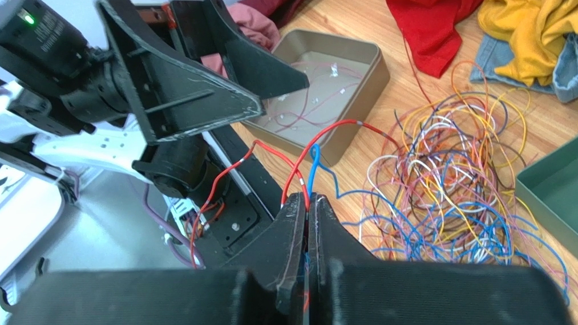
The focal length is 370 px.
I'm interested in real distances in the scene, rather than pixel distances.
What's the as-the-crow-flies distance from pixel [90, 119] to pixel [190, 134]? roughly 137 mm
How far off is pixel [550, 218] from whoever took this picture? The camera is 336 mm from pixel [550, 218].
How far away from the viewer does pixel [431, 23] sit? Somewhere near 525 mm.
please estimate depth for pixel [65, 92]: Roughly 324 mm from the viewpoint.
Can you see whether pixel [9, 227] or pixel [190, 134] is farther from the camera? Farther: pixel [9, 227]
